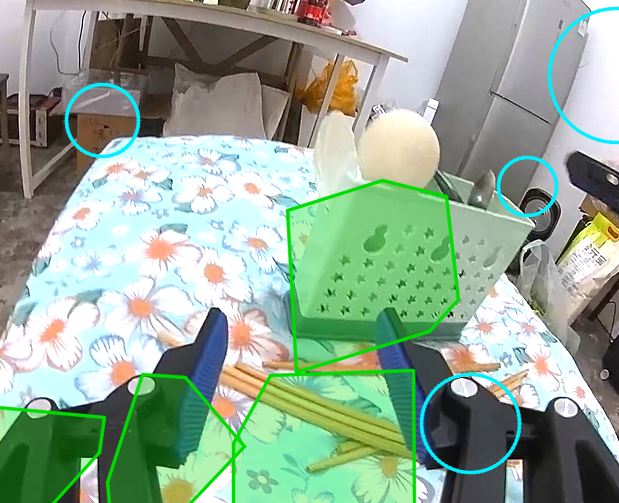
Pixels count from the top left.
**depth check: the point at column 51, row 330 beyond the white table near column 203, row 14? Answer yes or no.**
No.

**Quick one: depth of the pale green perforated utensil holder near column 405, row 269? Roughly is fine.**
Approx. 27 centimetres.

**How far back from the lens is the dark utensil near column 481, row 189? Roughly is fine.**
Approx. 26 centimetres.

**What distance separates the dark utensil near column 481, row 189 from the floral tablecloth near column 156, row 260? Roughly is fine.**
Approx. 27 centimetres.

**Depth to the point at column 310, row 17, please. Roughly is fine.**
Approx. 118 centimetres.

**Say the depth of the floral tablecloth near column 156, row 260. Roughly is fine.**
Approx. 28 centimetres.

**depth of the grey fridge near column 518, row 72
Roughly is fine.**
Approx. 159 centimetres.

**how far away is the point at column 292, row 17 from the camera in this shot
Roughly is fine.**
Approx. 115 centimetres.

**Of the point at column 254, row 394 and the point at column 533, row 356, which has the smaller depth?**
The point at column 254, row 394.

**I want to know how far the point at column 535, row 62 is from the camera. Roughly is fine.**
Approx. 156 centimetres.

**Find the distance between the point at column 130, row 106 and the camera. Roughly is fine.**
Approx. 103 centimetres.

